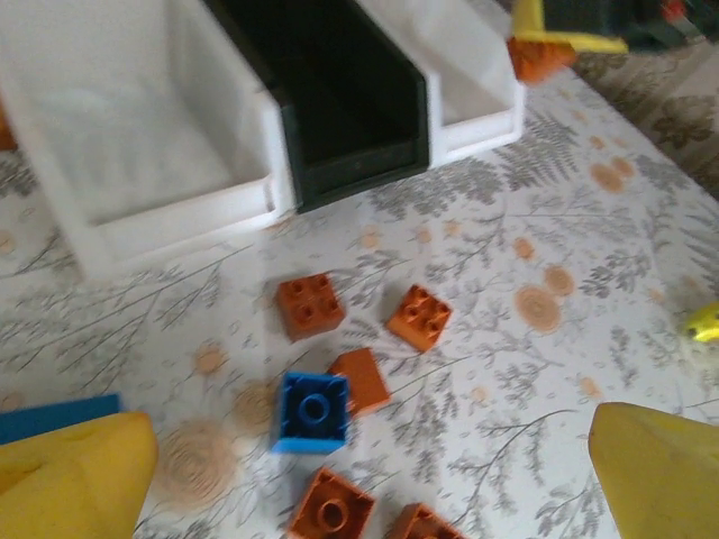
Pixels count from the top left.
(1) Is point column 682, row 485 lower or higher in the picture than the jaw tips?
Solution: lower
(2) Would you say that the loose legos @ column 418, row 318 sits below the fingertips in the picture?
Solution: no
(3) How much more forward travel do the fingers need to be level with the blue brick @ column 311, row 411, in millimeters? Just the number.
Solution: 89
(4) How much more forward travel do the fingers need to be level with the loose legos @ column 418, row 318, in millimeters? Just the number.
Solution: 166
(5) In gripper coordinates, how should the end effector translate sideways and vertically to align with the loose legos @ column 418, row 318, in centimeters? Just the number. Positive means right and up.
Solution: 3.2, -7.6
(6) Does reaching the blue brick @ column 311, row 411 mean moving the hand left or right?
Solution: left
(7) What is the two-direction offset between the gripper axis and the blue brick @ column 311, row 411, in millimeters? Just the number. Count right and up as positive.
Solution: -27, -80
